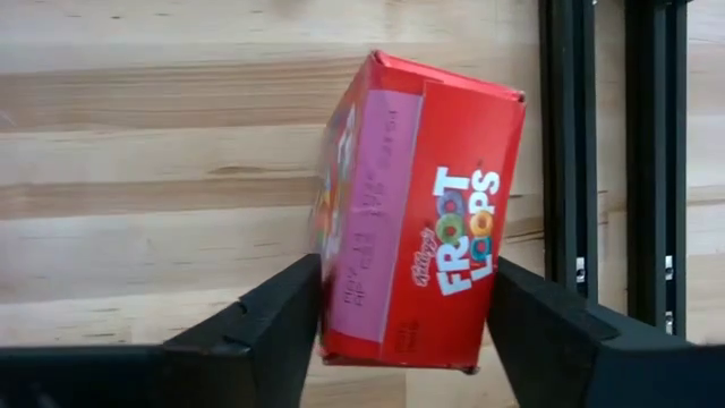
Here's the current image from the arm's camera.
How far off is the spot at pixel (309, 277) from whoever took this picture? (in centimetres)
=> approx. 8.9 cm
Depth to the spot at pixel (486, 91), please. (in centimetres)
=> approx. 9.1 cm
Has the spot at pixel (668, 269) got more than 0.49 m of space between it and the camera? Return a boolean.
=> false
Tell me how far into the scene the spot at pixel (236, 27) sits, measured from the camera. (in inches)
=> approx. 7.8 in
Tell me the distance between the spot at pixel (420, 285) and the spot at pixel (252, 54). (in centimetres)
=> approx. 16.7 cm
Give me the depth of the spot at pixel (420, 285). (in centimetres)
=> approx. 9.1 cm
